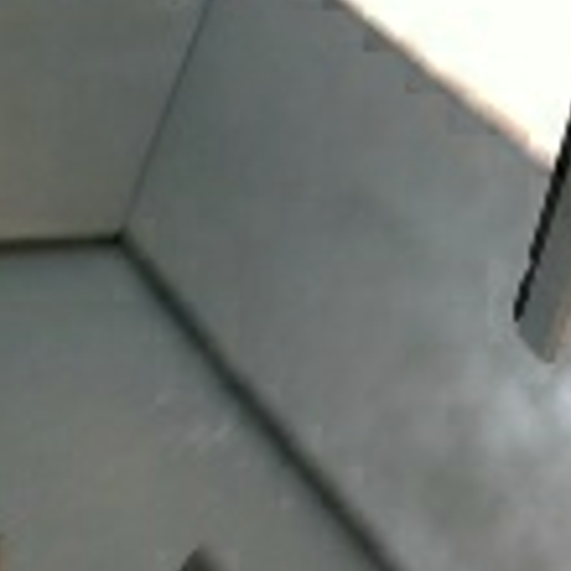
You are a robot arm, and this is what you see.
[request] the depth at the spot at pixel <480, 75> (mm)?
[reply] Approximately 600 mm.
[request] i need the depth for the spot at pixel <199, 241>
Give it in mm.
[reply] 500 mm or so.
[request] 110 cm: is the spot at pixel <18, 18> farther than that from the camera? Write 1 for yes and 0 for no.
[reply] 0
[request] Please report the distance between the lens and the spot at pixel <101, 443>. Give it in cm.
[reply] Close to 38.7 cm.
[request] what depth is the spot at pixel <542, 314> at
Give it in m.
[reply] Its depth is about 0.125 m.
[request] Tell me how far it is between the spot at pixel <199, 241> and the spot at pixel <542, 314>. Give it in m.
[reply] Straight line: 0.386 m.
